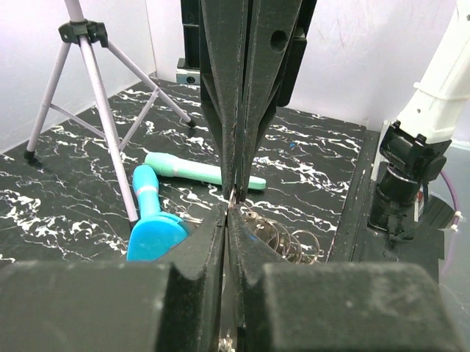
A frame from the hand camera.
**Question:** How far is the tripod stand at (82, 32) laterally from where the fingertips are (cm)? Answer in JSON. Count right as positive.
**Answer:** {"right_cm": -21.5}

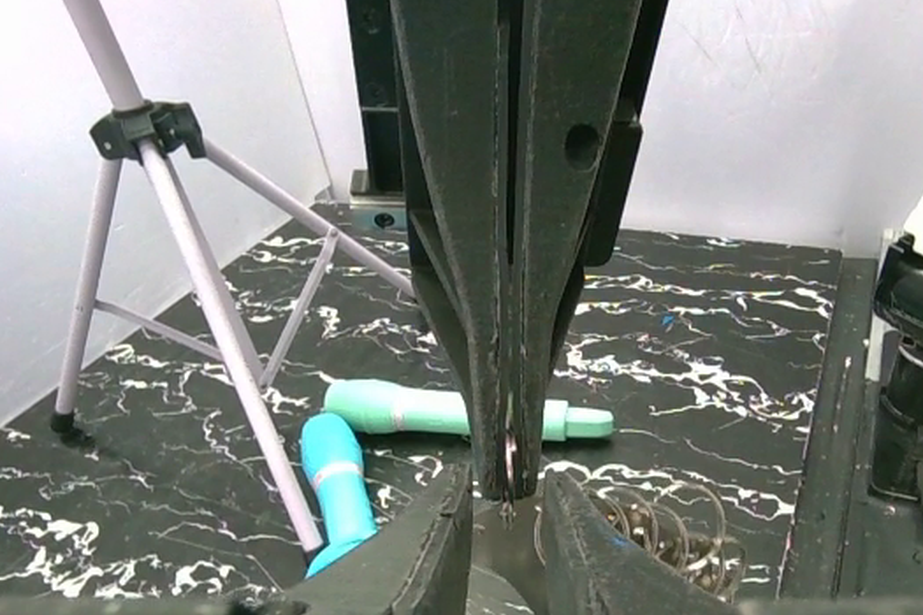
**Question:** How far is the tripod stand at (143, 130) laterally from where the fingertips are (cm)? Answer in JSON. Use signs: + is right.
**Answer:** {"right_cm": -23.5}

